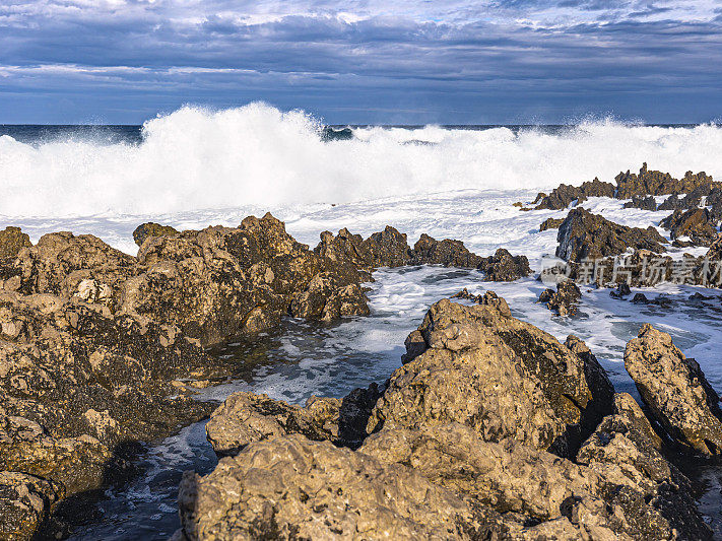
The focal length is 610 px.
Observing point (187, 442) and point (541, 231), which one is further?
point (541, 231)

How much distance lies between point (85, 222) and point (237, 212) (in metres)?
5.09

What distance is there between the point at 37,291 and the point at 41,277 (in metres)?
0.28

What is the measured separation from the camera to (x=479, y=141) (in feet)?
134

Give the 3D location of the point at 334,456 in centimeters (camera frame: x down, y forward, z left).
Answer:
(104, 340, 15)

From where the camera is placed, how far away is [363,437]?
531 centimetres

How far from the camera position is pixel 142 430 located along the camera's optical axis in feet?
20.1

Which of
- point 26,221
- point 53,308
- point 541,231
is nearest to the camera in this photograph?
point 53,308

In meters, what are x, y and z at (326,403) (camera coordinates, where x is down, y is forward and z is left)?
(1.23, 5.62, 0.32)

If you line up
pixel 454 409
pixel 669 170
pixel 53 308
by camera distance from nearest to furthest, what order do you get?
pixel 454 409
pixel 53 308
pixel 669 170

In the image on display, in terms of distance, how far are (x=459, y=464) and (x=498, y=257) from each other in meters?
9.76

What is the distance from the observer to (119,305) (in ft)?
28.2

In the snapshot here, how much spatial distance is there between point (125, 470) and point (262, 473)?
272cm

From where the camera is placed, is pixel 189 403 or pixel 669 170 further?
pixel 669 170

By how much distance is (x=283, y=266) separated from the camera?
11.6 metres

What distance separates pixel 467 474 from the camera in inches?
162

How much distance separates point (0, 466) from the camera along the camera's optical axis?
4673 millimetres

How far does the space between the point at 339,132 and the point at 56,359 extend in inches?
2389

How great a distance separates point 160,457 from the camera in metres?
5.72

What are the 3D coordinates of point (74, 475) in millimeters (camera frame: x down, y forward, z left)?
(1675, 4943, 2339)

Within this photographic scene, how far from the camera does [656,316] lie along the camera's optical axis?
1033cm

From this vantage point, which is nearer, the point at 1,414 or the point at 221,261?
the point at 1,414

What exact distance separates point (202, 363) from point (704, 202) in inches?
669
